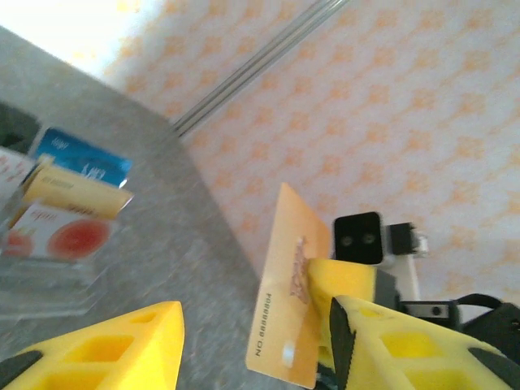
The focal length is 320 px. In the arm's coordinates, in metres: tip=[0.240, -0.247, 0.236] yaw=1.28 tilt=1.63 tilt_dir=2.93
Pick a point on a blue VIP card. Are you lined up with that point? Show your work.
Blue VIP card: at (75, 154)
Where the gripper would land if it went straight down: below the image
Offset right in the image ≈ -0.104 m
Offset up in the image ≈ 0.197 m
Image right, in the arm's axes = (cos(yaw), sin(yaw)) = (cos(1.28), sin(1.28)) = (0.287, 0.958)
Image up, in the arm's axes = (-sin(yaw), cos(yaw)) = (-0.958, 0.287)
Move = offset right * image right + offset up * image up = -0.104 * (0.287, 0.958) + 0.197 * (-0.958, 0.287) = (-0.219, -0.043) m
Target = tip + move = (0.240, -0.247) + (-0.219, -0.043) = (0.021, -0.290) m
Distance to move = sqrt((-0.219)^2 + (-0.043)^2) = 0.223 m
Lined up (within 0.02 m)? 0.223 >= 0.02, so no
